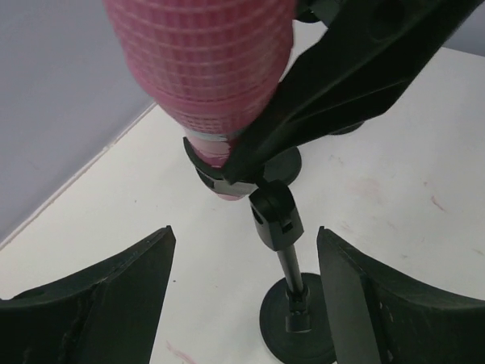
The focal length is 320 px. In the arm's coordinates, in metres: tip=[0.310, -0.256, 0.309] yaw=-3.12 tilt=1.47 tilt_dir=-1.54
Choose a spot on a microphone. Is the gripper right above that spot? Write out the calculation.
Microphone: pixel (209, 58)
Where the gripper would land: (245, 237)
Error right in the image ≈ 0.008 m (measured parallel to the ground, though from here the point appears left of the landing spot)
Error up in the image ≈ 0.005 m
Image right, in the arm's axes = (cos(yaw), sin(yaw)) = (cos(-3.12), sin(-3.12)) = (-1.000, -0.022)
Image up, in the arm's axes = (-sin(yaw), cos(yaw)) = (0.022, -1.000)
Move = error right × image right + error up × image up = 0.008 × (-1.000, -0.022) + 0.005 × (0.022, -1.000) = (-0.008, -0.005) m
Target = tip + move = (0.310, -0.256) + (-0.008, -0.005) = (0.302, -0.261) m
Length of the move = √((-0.008)² + (-0.005)²) = 0.009 m
Lined up (within 0.02 m)? 0.009 < 0.02, so yes
